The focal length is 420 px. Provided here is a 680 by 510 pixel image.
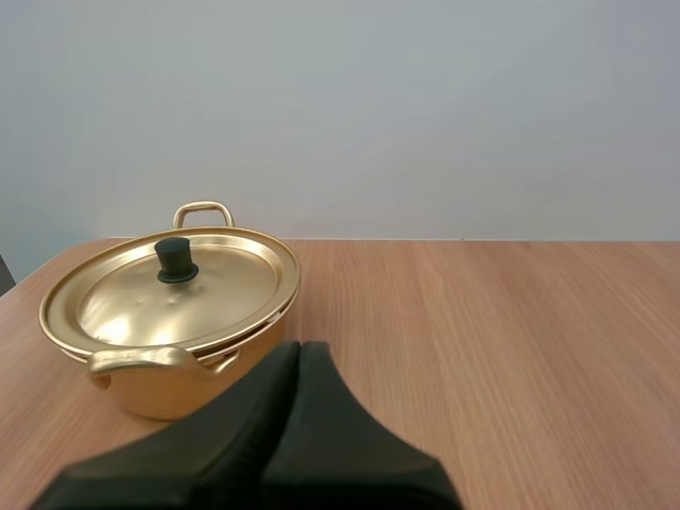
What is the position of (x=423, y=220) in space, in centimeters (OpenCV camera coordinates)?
(9.0, -4.0, 49.4)

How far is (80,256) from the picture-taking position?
0.477 metres

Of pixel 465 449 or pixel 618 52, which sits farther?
pixel 618 52

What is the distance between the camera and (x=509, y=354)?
0.329 m

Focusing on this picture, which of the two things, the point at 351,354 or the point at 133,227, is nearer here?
the point at 351,354

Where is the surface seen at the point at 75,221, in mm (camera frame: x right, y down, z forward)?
(-336, -40, 507)

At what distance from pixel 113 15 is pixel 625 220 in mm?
592

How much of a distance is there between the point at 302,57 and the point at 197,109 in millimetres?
125

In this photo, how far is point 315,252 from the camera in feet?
1.578

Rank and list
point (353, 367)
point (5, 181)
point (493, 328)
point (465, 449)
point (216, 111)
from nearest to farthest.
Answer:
point (465, 449)
point (353, 367)
point (493, 328)
point (216, 111)
point (5, 181)

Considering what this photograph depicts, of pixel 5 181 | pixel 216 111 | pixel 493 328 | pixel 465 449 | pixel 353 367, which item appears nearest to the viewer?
pixel 465 449

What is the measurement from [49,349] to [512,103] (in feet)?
1.594

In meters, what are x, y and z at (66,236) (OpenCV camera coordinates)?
(-0.356, -0.022, 0.518)

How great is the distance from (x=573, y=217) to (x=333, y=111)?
307mm

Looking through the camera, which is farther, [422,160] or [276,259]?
[422,160]

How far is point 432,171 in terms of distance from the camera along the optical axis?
0.463m

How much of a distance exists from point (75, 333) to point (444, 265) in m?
0.342

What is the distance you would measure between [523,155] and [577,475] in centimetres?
32.3

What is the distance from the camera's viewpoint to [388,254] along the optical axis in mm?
474

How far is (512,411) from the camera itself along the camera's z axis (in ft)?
0.920

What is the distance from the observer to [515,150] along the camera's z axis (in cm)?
44.8

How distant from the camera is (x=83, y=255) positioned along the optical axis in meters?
0.479

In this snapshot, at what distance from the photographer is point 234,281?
29.5cm
